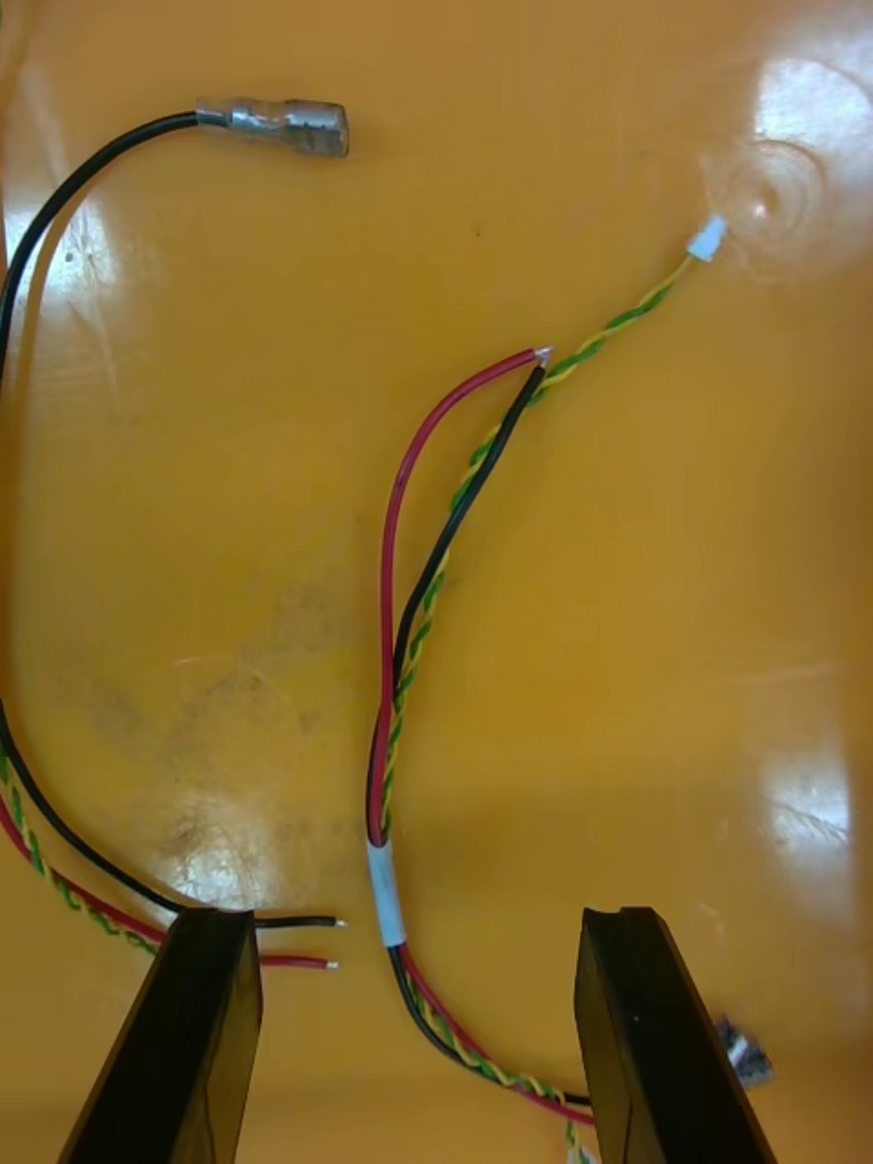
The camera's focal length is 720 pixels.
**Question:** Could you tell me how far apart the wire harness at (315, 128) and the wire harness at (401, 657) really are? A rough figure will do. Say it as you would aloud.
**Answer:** eight centimetres

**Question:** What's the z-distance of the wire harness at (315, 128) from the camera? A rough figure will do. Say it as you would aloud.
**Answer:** ten centimetres

